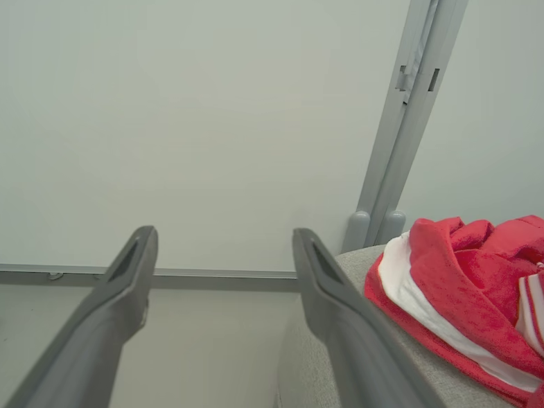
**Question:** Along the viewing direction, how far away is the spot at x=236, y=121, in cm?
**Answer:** 58.1 centimeters.

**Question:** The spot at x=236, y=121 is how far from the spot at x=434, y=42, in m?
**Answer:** 0.332 meters.

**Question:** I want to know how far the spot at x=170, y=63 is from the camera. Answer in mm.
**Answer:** 518 millimeters.

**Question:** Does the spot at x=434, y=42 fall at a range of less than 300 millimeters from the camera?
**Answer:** No.

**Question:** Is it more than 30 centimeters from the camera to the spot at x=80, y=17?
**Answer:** Yes.

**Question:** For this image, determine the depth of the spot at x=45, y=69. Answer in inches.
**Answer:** 19.2 inches.

